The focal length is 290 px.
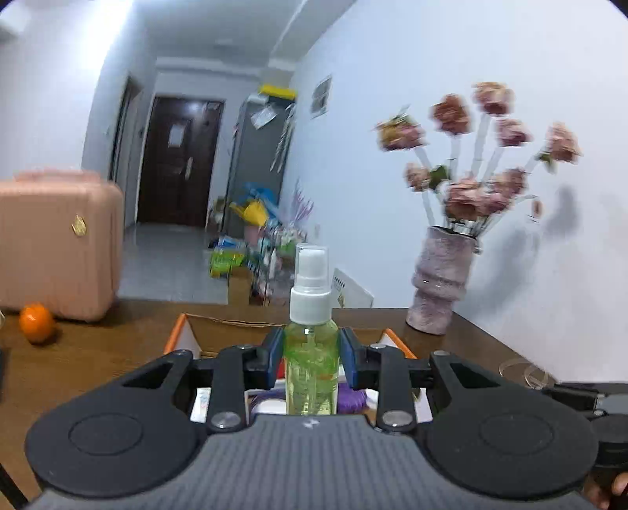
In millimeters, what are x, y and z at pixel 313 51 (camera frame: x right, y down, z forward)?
(12, -2187, 2480)

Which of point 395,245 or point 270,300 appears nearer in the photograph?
point 395,245

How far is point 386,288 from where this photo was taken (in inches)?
48.34

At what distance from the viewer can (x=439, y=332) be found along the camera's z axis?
64.6 centimetres

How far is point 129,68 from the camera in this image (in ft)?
7.715

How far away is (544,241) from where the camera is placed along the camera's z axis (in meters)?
0.556

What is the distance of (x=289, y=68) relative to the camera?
3189 mm

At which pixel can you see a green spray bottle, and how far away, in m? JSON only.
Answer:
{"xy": [312, 365], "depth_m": 0.129}

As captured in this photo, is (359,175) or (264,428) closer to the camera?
(264,428)

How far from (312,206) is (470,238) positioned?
5.460ft

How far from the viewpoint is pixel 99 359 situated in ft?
1.103

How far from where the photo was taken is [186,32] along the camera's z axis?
256.0cm

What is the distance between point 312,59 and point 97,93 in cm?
216.3

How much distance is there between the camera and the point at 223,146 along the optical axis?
432.7 cm

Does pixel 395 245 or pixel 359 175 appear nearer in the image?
pixel 395 245

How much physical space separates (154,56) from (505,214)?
4726 mm

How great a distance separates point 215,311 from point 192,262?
2.802m

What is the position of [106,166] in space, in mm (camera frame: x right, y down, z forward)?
(-2326, -1087, 2582)
